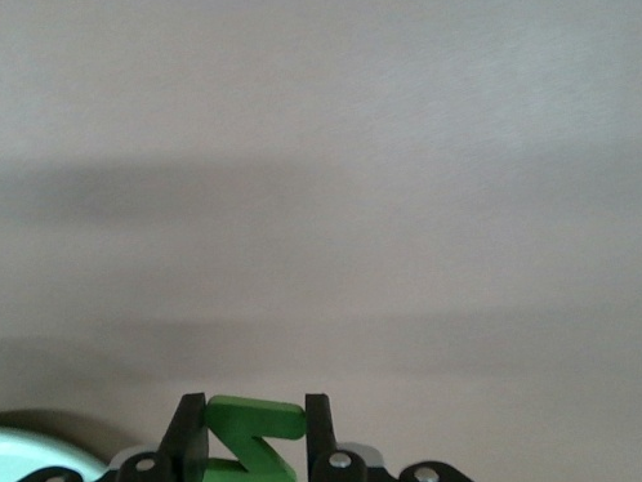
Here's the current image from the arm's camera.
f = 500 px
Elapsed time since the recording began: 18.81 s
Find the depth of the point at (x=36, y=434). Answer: The depth is 25.2 cm.
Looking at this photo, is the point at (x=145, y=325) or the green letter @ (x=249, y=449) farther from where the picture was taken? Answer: The point at (x=145, y=325) lies farther out.
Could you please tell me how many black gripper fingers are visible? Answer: Two
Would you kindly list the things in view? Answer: Black gripper fingers, green letter, pale rounded object, plain greyish surface
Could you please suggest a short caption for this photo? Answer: Gripper holding a green letter
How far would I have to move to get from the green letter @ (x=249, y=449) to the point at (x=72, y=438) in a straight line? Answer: I'd say 17.0 cm.
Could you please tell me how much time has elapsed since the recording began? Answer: The elapsed time since the recording began is 18.81 s.
